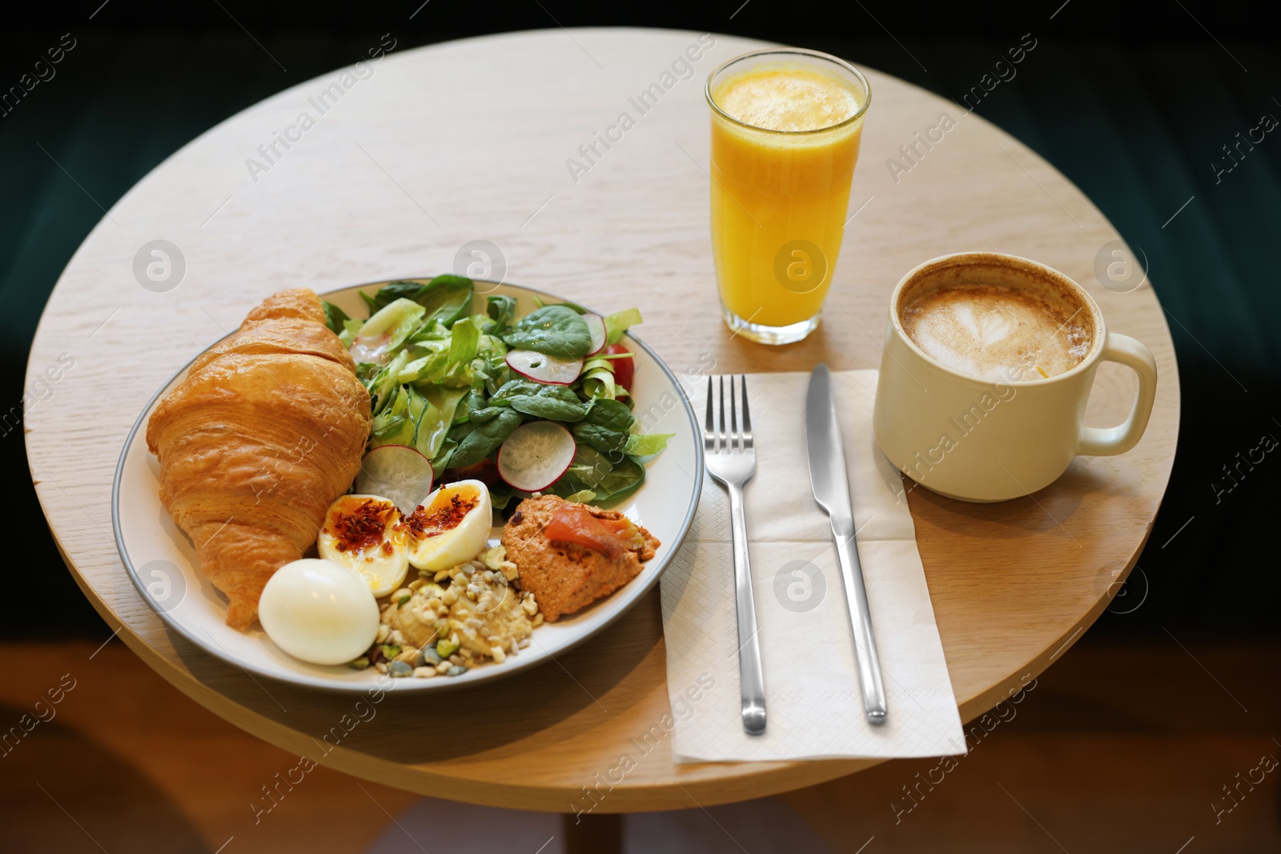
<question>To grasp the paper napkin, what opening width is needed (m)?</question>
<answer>around 0.109 meters</answer>
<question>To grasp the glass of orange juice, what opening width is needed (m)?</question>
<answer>around 0.069 meters</answer>
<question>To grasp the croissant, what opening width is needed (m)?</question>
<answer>around 0.091 meters</answer>
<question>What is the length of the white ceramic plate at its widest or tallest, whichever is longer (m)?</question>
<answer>around 0.242 meters</answer>
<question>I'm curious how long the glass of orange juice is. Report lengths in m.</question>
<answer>around 0.149 meters</answer>
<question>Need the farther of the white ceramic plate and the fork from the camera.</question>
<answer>the fork</answer>
